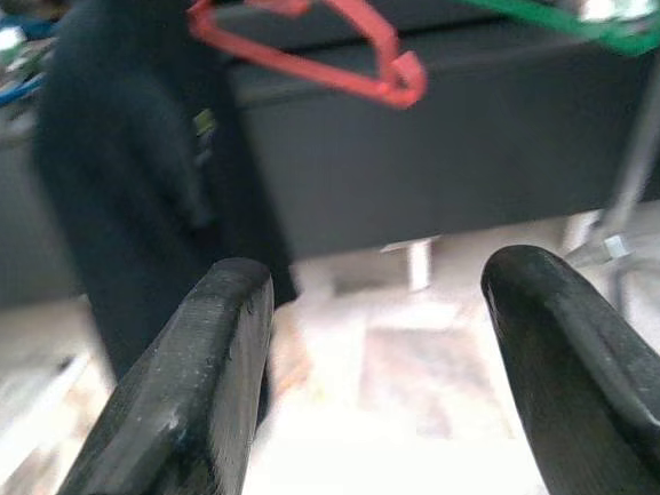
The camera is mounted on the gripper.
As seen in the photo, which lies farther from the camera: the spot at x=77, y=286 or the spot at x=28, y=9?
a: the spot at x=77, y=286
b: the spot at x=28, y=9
b

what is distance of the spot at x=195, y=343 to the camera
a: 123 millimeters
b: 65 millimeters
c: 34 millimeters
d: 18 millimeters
b

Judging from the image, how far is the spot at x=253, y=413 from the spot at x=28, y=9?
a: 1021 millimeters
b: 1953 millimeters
a

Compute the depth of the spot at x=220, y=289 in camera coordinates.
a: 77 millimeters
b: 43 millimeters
a

